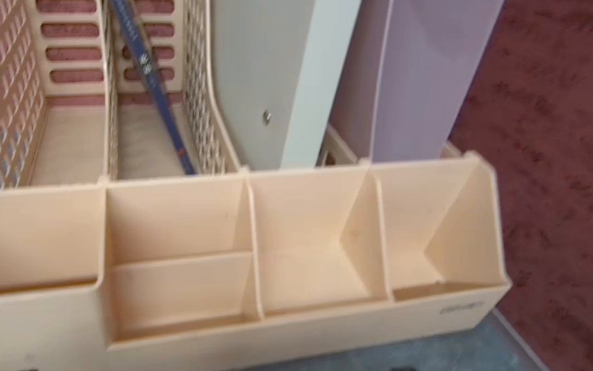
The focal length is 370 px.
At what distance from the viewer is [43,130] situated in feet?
1.130

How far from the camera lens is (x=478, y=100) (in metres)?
0.393

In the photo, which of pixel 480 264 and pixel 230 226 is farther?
pixel 480 264

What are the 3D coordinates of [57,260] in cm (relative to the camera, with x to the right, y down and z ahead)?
(-14.1, 4.2, 19.4)

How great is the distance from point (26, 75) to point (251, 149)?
0.241m

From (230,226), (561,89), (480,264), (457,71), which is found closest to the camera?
(230,226)

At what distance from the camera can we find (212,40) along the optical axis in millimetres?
303

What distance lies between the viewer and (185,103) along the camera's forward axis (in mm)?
418

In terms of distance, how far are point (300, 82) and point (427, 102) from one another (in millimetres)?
116

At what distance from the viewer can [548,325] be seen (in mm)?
348

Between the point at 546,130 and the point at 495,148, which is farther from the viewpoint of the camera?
the point at 495,148

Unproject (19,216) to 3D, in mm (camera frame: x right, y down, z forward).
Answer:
(-148, 16, 171)

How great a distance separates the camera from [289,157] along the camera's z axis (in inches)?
9.02

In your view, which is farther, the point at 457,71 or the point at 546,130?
the point at 546,130

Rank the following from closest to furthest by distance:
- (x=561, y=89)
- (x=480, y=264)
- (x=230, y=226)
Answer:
(x=230, y=226) < (x=480, y=264) < (x=561, y=89)

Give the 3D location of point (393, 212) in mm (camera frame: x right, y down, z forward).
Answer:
(63, 17, 284)

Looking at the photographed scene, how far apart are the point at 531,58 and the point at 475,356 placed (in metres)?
0.222

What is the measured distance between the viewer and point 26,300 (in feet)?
0.431

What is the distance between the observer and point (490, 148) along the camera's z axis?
384 millimetres

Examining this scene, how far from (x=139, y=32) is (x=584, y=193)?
1.109ft

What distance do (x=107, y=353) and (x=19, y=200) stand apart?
0.285 ft

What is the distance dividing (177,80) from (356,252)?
11.17 inches

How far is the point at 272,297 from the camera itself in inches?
9.63
